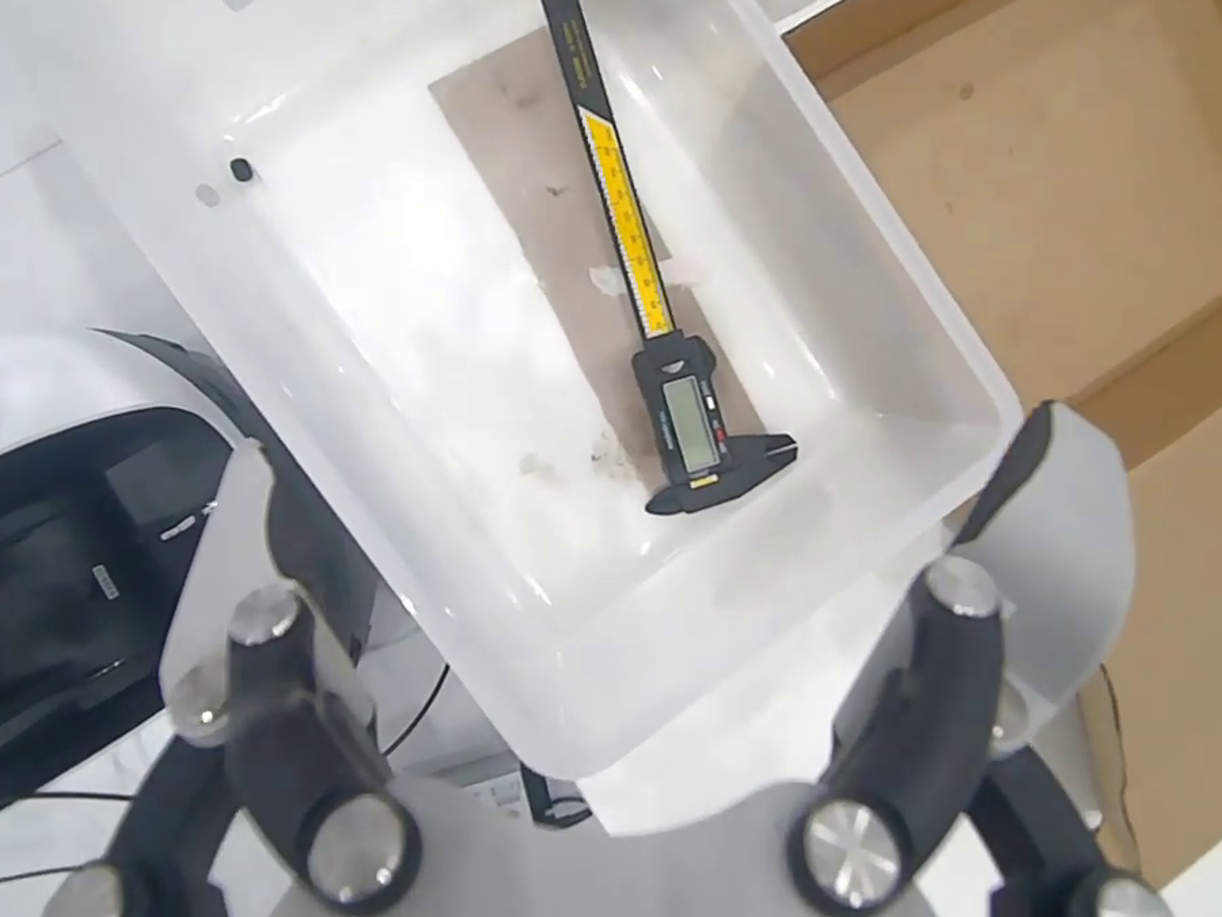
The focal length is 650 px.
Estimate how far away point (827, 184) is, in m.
0.216
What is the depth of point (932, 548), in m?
0.314
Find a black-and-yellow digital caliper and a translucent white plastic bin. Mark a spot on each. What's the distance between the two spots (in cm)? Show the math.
Black-and-yellow digital caliper: at (712, 468), depth ≈ 28.3 cm
Translucent white plastic bin: at (363, 283), depth ≈ 28.3 cm
Offset across the image ≈ 17.2 cm
Depth offset = 28.3 - 28.3 = 0.0 cm
Straight-line distance = sqrt(offset across the image^2 + depth offset^2) = sqrt(17.2^2 + 0.0^2) = 17.2 cm
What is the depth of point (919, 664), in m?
0.074
